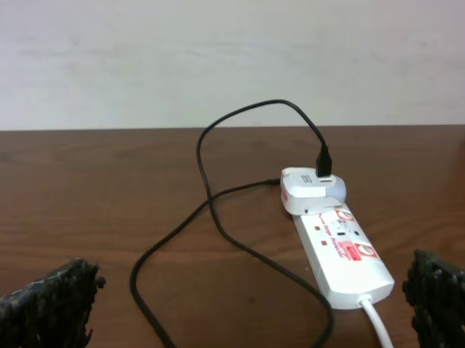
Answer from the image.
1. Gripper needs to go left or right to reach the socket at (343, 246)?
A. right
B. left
A.
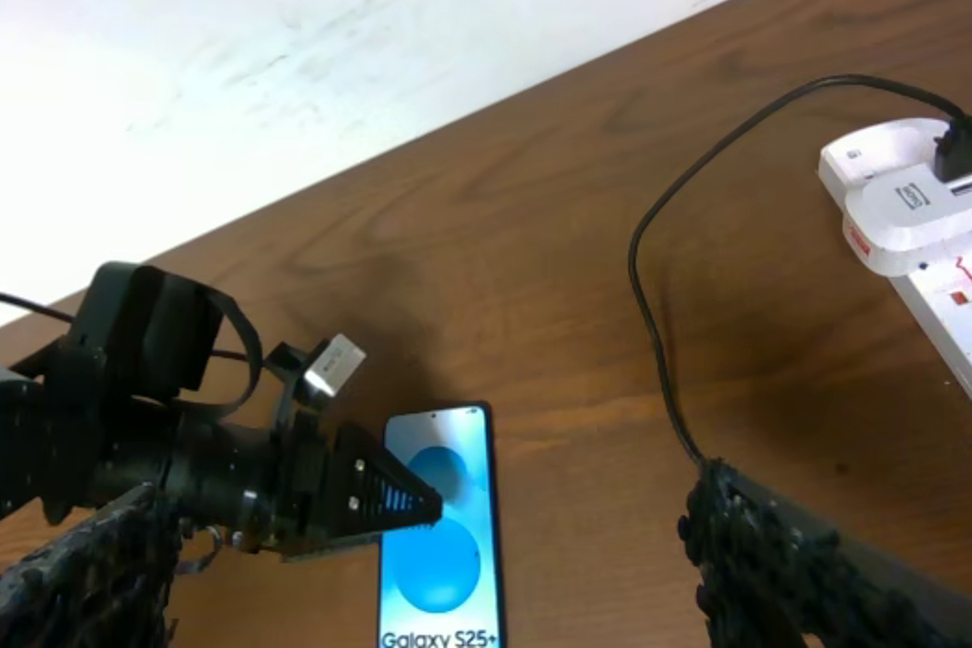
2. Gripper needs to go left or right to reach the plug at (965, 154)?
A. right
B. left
A.
